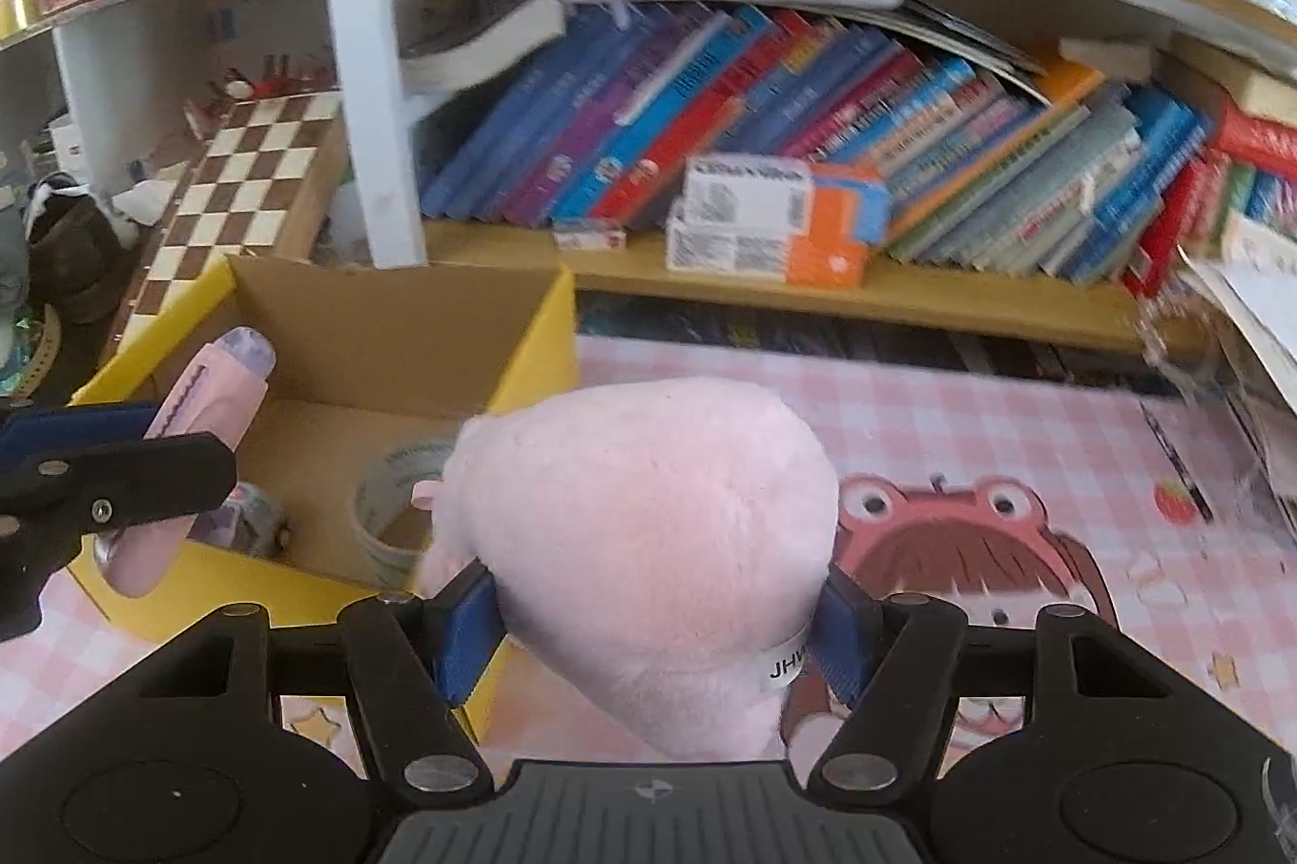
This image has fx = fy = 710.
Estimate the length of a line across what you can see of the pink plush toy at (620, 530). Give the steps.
True size ≈ 5.8 cm
Edges: (580, 692), (659, 380)
Size in the image = √((659 − 580)² + (692 − 380)²) = 322 px
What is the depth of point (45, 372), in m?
0.421
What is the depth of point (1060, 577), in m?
0.351
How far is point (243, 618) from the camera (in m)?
0.083
